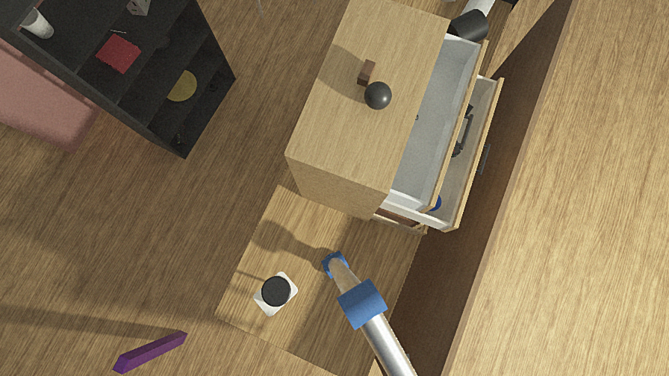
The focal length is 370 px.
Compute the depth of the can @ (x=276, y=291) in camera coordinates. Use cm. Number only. 103.2
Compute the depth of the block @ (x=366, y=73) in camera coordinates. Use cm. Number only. 89.2
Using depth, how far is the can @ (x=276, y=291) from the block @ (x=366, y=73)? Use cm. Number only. 63.5
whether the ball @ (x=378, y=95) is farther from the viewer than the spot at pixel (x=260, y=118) No
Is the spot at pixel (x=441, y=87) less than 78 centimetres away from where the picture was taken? No
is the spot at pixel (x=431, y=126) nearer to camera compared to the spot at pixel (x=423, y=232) Yes
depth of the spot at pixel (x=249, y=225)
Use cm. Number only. 224.2
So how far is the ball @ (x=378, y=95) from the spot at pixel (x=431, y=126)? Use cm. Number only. 25.7
